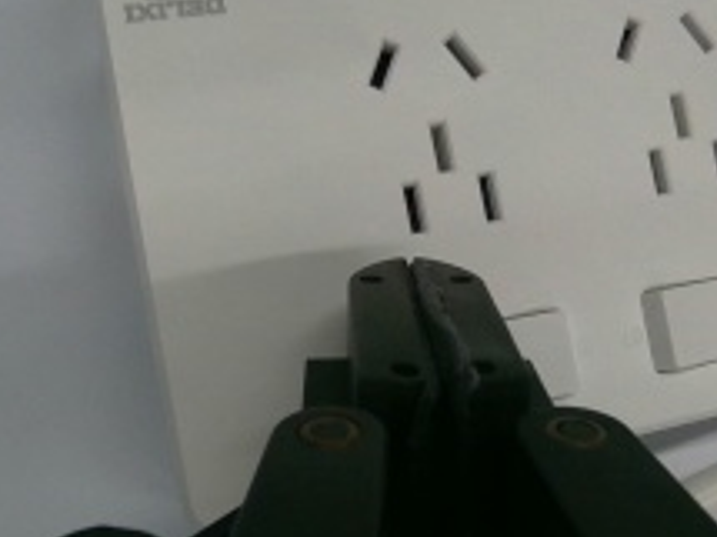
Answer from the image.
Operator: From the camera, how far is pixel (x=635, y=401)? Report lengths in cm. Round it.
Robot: ~12 centimeters
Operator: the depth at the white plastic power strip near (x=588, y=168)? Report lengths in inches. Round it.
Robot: ~5 inches
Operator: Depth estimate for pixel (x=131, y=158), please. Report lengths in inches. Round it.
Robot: ~4 inches
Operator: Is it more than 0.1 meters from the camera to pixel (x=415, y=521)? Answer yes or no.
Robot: no
